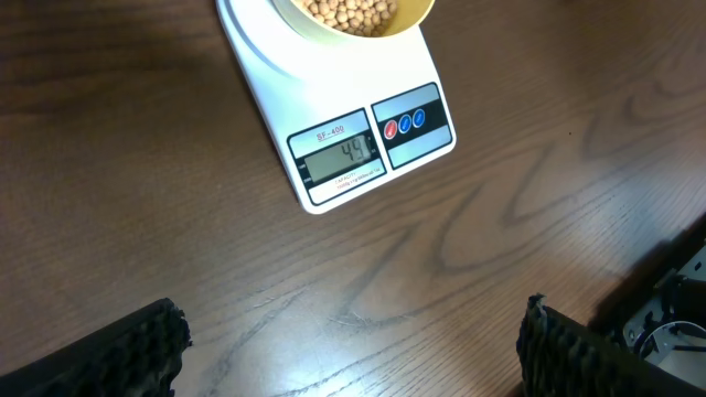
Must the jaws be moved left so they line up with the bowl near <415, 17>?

No

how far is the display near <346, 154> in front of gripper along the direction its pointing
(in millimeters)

~192 millimeters

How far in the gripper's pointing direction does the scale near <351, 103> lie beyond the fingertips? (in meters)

~0.208 meters

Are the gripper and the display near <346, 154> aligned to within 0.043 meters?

Yes

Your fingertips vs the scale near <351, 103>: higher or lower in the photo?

Lower

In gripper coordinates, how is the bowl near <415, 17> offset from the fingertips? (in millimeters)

Right 39 millimeters, then up 76 millimeters, then forward 192 millimeters

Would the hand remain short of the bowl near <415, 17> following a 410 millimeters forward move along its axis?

No

